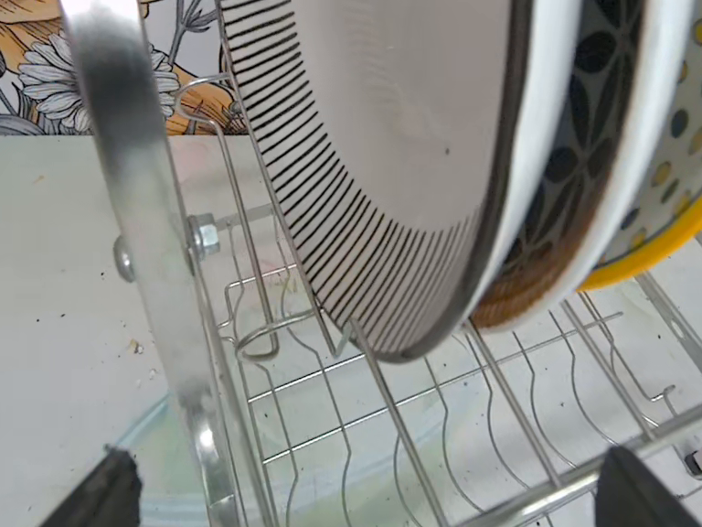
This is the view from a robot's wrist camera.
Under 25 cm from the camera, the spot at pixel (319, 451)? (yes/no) no
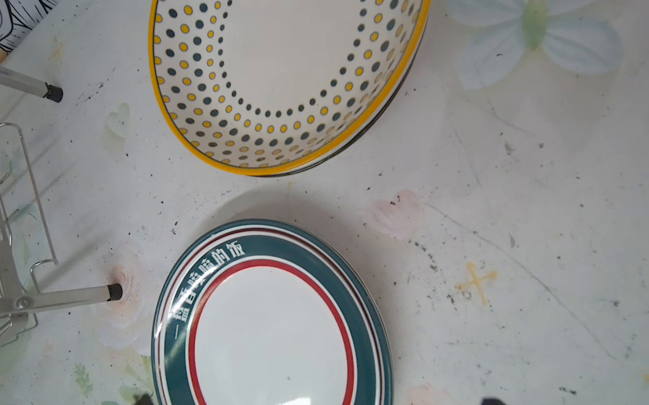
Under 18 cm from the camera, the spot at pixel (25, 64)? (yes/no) no
